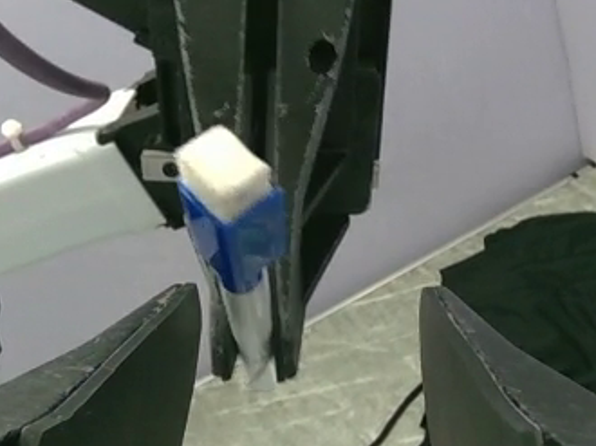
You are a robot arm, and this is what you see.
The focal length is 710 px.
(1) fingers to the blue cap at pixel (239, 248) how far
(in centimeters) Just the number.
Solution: 3.5
